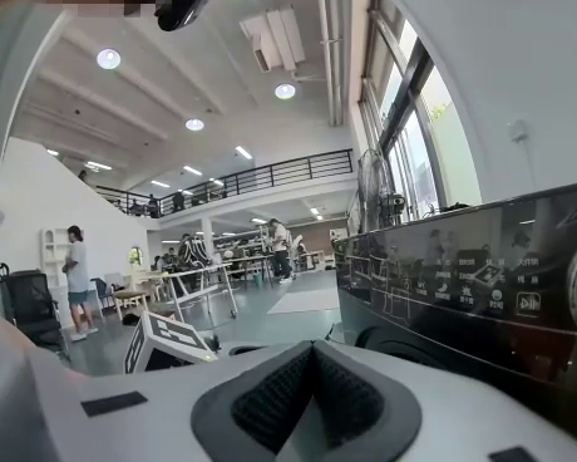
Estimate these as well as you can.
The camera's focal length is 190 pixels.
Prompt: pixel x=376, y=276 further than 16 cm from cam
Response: yes

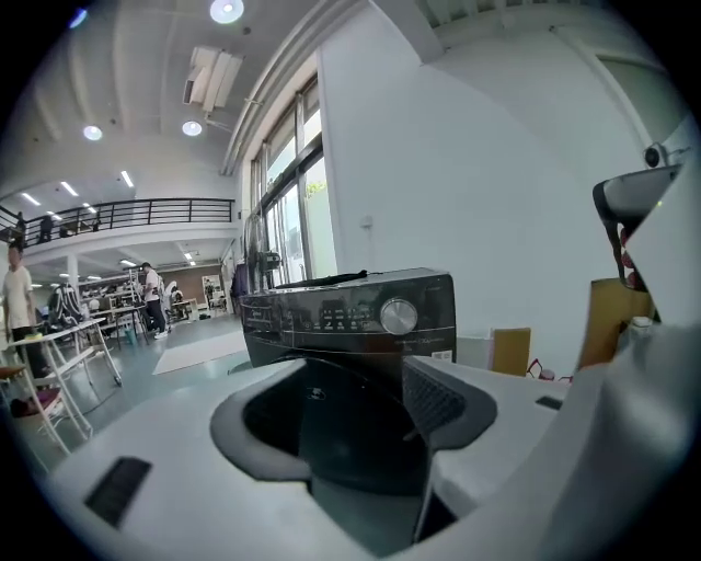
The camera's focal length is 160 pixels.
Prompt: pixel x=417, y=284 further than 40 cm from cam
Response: no

